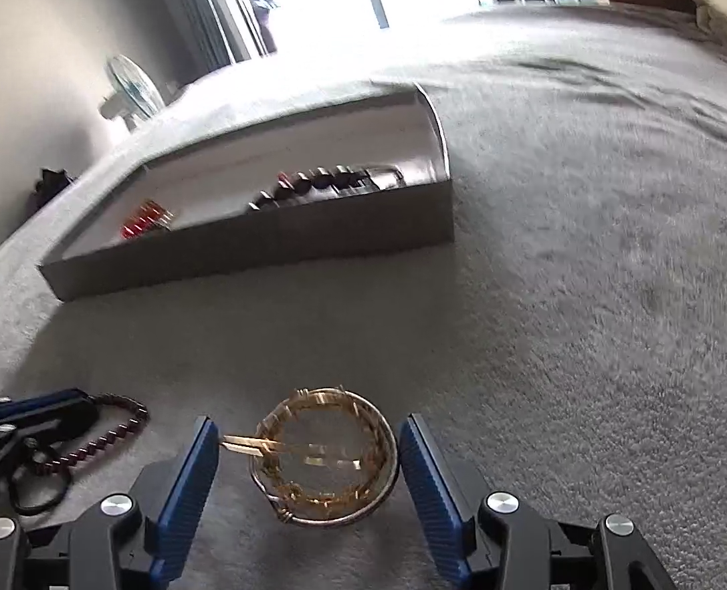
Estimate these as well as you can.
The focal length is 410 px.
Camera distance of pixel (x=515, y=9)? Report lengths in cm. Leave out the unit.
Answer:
78.9
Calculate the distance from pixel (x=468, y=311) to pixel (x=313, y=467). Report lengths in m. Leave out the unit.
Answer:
0.088
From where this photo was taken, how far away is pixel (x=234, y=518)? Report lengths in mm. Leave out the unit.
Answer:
116
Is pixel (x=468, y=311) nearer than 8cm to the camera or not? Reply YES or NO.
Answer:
NO
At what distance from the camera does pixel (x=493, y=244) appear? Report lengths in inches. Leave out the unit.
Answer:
7.7
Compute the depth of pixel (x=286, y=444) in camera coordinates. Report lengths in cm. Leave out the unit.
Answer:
13.4
